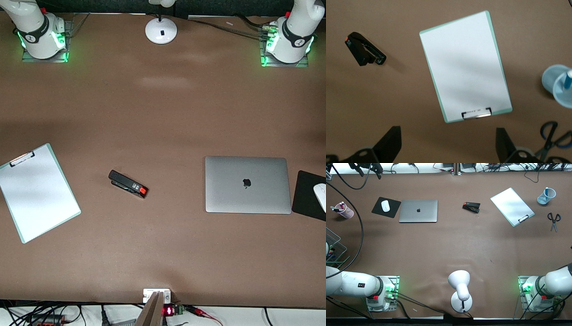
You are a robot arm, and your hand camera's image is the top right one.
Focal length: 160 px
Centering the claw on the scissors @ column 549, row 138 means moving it 27.8 cm right and 17.3 cm down.
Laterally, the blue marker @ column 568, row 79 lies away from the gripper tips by 25.3 cm right.
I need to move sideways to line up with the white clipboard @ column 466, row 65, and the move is 3.2 cm right.
